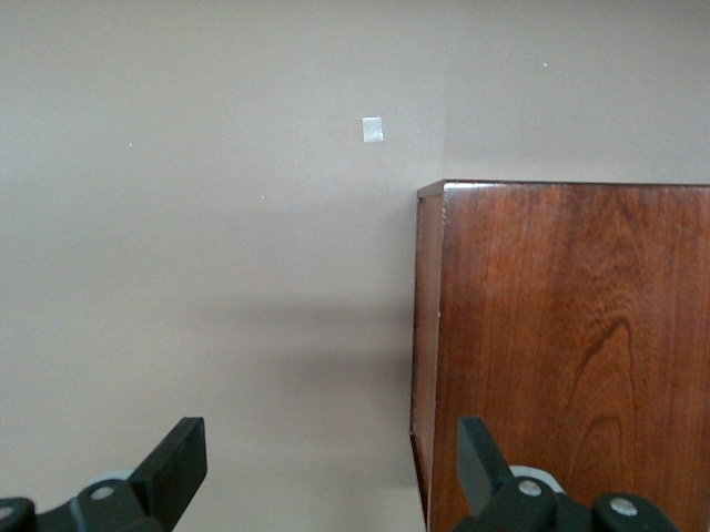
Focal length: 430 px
The box at column 555, row 331 and the spot at column 346, row 377 sit about 12.0 inches from each other.
Between the spot at column 24, row 19 and the box at column 555, row 331, the nearer to the camera turns out to be the box at column 555, row 331.
Ranking the spot at column 346, row 377 and the spot at column 692, row 338 by depth, the farther comes out as the spot at column 346, row 377.
The range from the camera to the spot at column 75, row 228 is 22.4 inches.
The camera's distance to the spot at column 174, row 144 comes out to 21.7 inches.
